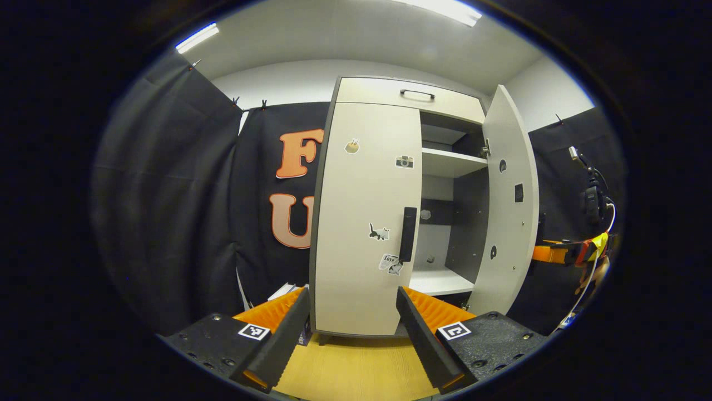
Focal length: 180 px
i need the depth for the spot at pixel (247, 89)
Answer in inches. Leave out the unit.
37.4
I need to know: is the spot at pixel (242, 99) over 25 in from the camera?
yes
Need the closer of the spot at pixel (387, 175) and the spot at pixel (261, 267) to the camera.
spot at pixel (387, 175)
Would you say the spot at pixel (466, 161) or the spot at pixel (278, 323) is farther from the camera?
spot at pixel (466, 161)
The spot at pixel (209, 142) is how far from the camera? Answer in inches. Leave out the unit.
25.2
